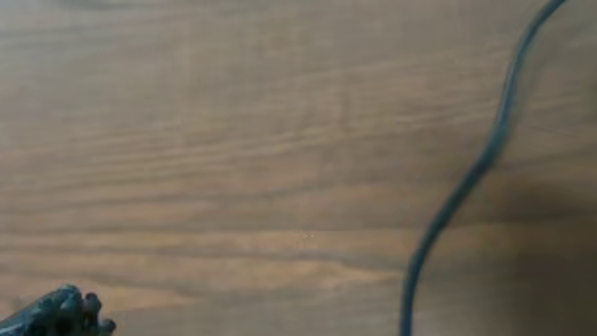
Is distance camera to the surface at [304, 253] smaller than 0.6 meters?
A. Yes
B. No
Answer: A. Yes
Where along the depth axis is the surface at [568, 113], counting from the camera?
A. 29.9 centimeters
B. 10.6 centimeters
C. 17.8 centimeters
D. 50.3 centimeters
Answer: A. 29.9 centimeters
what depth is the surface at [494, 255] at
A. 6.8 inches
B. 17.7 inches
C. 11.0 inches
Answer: C. 11.0 inches
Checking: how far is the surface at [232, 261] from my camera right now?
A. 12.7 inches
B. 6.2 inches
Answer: A. 12.7 inches
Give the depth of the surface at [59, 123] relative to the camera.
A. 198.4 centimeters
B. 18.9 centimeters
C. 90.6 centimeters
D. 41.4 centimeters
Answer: D. 41.4 centimeters
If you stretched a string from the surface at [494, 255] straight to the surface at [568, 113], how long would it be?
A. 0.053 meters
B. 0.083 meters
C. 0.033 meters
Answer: B. 0.083 meters
